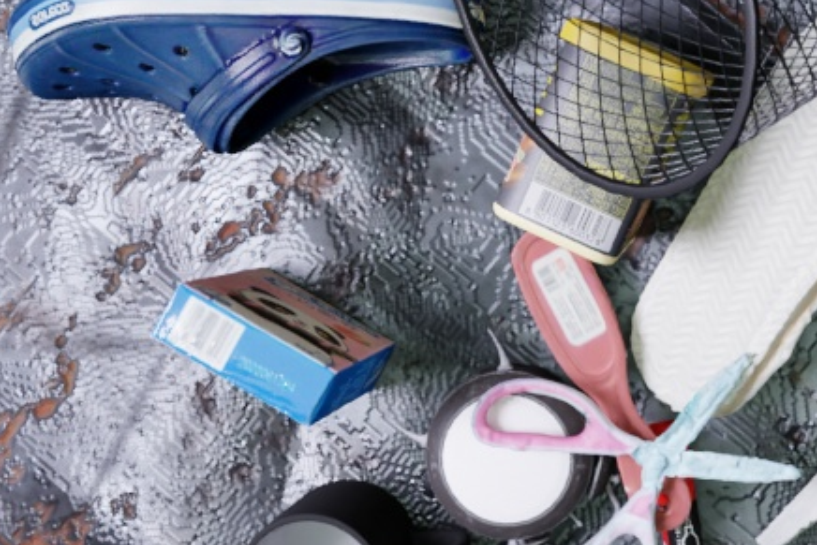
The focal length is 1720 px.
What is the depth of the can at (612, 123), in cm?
86.7
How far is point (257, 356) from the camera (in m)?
0.853
